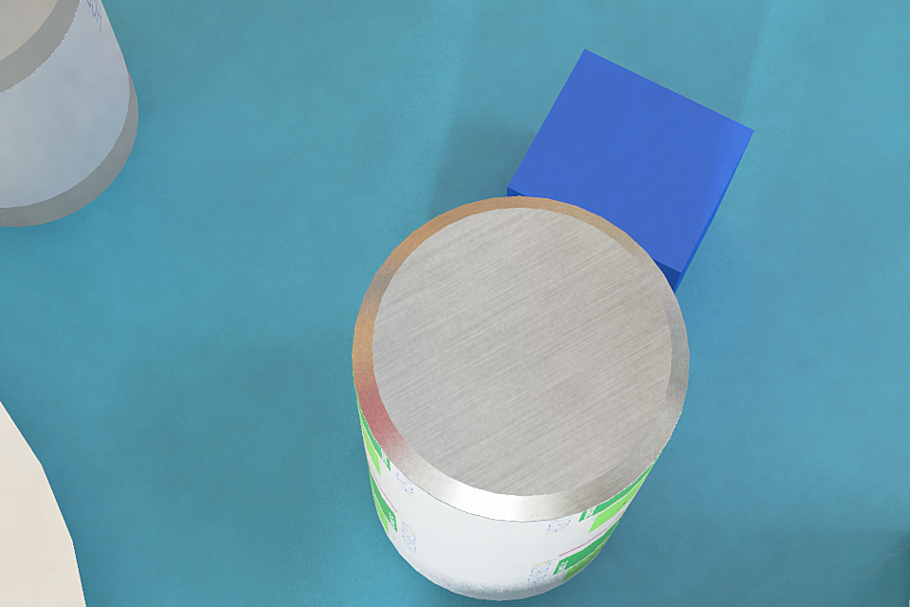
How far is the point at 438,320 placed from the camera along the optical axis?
1.057 feet

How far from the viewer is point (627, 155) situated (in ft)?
1.325

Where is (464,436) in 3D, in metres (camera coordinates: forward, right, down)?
(0.315, 0.002, 0.025)

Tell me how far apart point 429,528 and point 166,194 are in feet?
0.500

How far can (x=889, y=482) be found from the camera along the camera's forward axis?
1.438 ft

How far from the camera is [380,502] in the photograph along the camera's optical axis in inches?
15.41

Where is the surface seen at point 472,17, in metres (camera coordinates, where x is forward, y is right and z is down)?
(0.478, 0.005, -0.082)

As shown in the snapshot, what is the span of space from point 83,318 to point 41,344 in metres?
0.013

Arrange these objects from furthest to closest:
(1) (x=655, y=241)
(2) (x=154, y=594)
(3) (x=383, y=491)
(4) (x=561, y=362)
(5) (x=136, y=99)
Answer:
(5) (x=136, y=99) > (2) (x=154, y=594) > (1) (x=655, y=241) > (3) (x=383, y=491) > (4) (x=561, y=362)

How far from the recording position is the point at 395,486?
338 mm

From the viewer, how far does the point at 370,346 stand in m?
0.321

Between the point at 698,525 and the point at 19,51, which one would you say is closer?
the point at 19,51

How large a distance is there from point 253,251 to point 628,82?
11.5 cm

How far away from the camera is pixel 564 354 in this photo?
0.321 metres

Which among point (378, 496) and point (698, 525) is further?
point (698, 525)

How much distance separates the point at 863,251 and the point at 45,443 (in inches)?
8.94

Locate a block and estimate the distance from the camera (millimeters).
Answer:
[634, 159], 403 millimeters

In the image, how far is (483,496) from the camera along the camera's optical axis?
313mm
